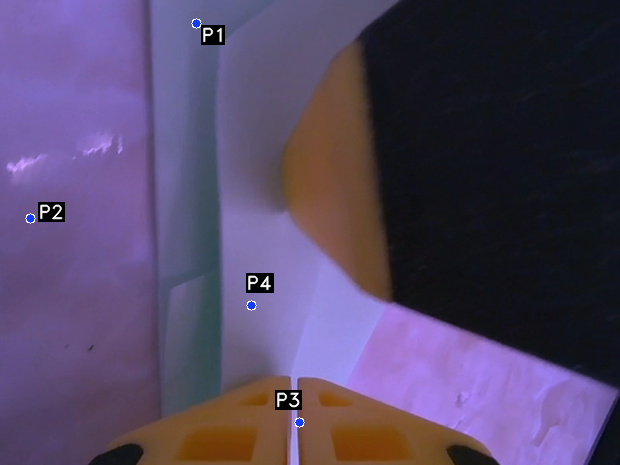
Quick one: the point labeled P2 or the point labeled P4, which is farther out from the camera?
The point labeled P4
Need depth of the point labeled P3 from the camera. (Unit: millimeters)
74 millimeters
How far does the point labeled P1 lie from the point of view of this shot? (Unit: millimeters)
90 millimeters
